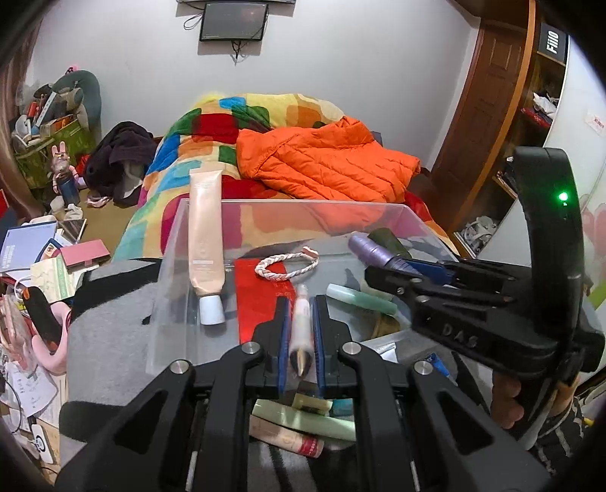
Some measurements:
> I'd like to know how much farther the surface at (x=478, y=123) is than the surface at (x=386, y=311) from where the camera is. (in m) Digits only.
1.233
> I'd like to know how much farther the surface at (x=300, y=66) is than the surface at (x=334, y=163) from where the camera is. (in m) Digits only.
0.738
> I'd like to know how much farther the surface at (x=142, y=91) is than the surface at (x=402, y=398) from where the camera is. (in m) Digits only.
0.964
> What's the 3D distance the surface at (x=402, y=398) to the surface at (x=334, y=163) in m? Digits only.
0.536
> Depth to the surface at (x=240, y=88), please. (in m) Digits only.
1.295
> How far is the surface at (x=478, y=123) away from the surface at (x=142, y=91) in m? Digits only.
2.700
